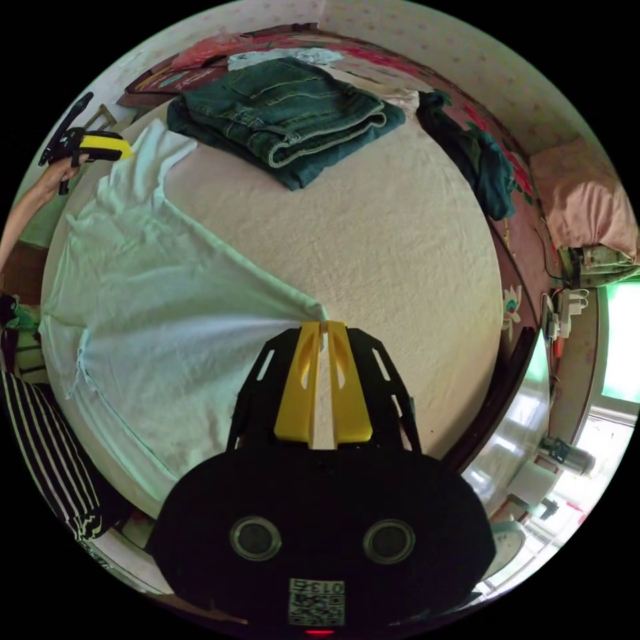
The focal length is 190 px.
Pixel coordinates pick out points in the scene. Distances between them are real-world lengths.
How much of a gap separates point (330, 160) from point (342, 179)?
0.93 inches

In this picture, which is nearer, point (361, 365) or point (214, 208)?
point (361, 365)

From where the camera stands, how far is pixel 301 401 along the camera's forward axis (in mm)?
69

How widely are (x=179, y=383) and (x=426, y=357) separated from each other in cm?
24.8

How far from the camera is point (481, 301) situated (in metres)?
0.184

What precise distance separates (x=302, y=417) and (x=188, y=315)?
5.77 inches

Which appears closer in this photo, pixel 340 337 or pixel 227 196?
pixel 340 337

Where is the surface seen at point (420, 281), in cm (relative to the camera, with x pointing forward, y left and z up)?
(17.1, -10.0, 4.4)

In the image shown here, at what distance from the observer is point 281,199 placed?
152mm

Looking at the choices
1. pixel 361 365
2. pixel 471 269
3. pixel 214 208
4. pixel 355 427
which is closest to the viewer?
pixel 355 427

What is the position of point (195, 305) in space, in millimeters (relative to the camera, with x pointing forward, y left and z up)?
(146, 114, 18)

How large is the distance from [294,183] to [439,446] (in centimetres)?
34.3

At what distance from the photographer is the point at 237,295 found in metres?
0.151

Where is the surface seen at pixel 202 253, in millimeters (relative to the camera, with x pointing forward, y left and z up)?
(145, 110, 66)

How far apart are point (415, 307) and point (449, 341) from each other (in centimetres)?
6.0

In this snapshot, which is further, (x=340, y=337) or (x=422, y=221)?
(x=422, y=221)

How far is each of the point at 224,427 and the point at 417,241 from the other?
0.880 ft

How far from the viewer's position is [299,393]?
72 millimetres

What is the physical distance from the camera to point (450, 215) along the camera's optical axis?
0.176 meters

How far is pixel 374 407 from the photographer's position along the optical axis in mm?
66

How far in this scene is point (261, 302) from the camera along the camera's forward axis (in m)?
0.154

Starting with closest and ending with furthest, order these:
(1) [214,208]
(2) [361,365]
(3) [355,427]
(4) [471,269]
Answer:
(3) [355,427]
(2) [361,365]
(1) [214,208]
(4) [471,269]

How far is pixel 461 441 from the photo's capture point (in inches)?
7.22
